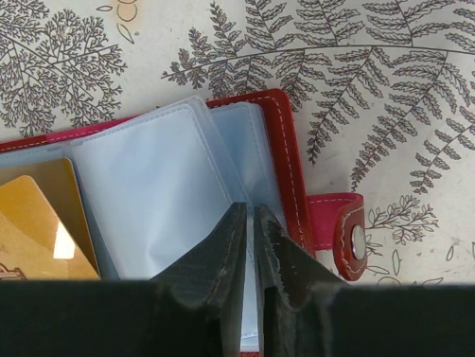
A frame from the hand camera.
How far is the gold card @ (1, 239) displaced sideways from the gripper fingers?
left: 0.090 meters

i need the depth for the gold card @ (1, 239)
0.147 meters

